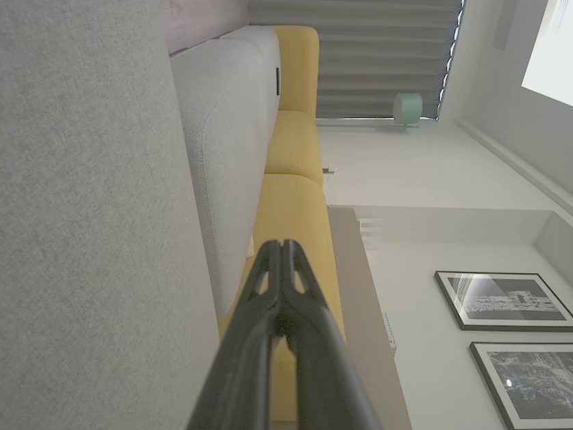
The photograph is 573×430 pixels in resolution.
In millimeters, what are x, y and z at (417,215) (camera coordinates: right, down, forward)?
(848, 5, 2186)

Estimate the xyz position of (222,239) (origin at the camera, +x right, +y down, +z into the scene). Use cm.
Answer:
(-14.4, 5.6, 74.9)

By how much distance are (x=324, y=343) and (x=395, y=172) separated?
2696mm

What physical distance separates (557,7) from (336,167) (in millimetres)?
1947

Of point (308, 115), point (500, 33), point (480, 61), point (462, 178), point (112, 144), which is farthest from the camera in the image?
point (480, 61)

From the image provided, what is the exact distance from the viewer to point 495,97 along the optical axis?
3.177 m

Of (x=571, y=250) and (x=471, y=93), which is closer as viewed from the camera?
(x=571, y=250)

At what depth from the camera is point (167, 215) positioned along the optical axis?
316 mm

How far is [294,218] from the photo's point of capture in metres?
1.439

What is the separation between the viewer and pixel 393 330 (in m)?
1.634

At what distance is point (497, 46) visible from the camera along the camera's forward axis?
3153mm

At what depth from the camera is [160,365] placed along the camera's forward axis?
0.969ft

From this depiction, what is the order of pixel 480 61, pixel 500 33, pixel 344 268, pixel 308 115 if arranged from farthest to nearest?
pixel 480 61 > pixel 500 33 > pixel 308 115 > pixel 344 268

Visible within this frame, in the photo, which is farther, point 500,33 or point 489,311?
point 500,33

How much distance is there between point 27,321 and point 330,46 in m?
3.790

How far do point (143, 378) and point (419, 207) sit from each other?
83.89 inches

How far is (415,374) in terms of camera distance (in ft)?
4.700

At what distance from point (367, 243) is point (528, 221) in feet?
3.448

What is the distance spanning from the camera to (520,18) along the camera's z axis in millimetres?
2850

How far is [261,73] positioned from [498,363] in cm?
162.1

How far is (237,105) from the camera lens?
859 millimetres

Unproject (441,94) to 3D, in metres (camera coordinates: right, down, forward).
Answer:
(1.677, -1.312, 3.673)

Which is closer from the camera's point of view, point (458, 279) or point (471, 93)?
point (458, 279)
